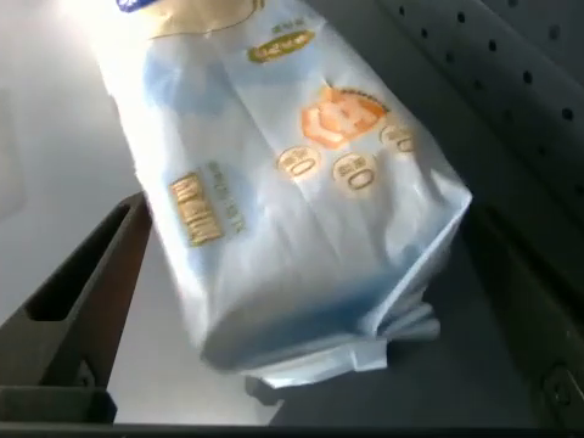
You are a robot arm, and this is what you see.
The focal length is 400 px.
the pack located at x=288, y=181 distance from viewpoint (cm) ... 8.9
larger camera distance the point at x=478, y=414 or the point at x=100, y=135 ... point at x=100, y=135
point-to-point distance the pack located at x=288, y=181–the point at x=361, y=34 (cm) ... 20.4
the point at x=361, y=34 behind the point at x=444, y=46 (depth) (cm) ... 3.6
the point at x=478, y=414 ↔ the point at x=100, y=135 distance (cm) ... 24.3
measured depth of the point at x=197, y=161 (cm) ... 9.3
